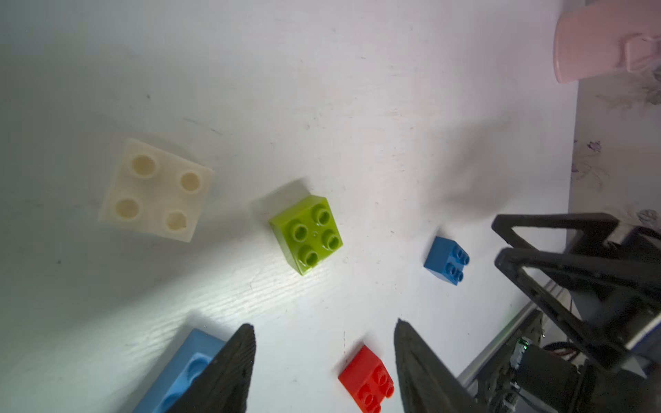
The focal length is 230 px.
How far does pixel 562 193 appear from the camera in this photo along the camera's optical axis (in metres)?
0.421

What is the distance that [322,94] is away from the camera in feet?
0.480

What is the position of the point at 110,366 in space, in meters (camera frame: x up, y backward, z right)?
(-0.069, -0.105, -0.099)

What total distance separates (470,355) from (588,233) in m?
0.191

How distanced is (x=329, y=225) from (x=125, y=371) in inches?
4.65

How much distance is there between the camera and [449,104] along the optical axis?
0.217 meters

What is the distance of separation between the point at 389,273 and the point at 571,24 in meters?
0.430

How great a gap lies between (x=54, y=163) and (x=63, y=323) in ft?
0.203

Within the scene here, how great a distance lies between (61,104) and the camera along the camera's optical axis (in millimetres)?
89

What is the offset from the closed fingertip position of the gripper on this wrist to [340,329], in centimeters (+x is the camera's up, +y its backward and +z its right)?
(-3.9, -8.0, 1.0)

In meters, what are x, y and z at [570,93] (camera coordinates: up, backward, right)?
(0.177, -0.394, 0.415)

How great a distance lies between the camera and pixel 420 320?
0.749ft

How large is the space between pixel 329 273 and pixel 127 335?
0.111 meters

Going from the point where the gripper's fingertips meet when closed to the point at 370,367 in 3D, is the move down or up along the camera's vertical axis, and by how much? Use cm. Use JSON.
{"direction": "down", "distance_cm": 6.5}

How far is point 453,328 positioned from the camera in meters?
0.264

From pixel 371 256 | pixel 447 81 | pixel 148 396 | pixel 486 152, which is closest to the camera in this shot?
pixel 148 396

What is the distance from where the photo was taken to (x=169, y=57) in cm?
10.5

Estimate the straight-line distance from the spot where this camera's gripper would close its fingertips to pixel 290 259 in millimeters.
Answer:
51

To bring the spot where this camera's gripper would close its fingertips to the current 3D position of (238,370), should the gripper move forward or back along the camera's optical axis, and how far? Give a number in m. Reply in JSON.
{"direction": "back", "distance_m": 0.018}

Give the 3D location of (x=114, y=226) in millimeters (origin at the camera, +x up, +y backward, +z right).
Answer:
(-9, -101, -93)

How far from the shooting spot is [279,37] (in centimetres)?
12.9

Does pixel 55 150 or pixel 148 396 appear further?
pixel 148 396

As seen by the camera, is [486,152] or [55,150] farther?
[486,152]

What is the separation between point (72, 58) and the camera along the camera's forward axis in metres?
0.089

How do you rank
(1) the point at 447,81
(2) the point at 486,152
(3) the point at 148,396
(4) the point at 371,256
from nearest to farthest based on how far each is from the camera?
(3) the point at 148,396, (4) the point at 371,256, (1) the point at 447,81, (2) the point at 486,152

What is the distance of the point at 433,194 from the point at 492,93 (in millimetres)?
143

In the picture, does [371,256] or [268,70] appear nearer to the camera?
[268,70]
